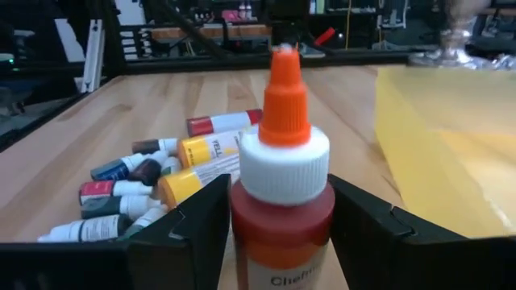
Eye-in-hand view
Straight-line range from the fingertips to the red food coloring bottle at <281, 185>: 1.5 inches.
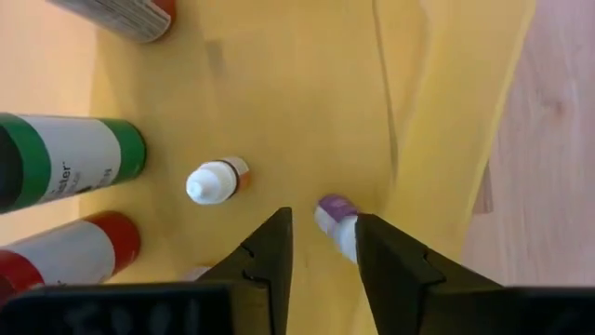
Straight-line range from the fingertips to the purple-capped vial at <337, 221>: 1.4 inches.
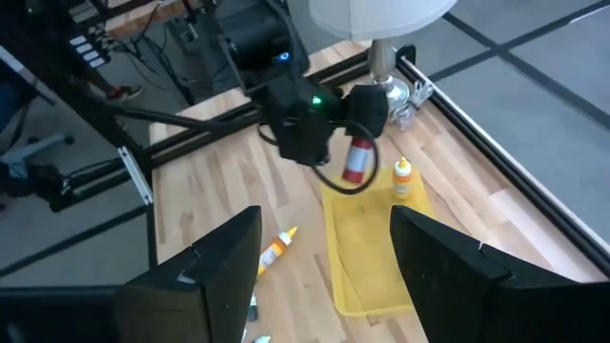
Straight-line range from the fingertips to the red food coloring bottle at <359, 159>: 14.5 inches.
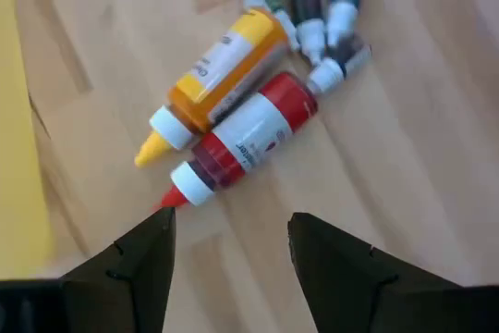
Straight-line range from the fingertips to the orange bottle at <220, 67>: 4.0 inches.
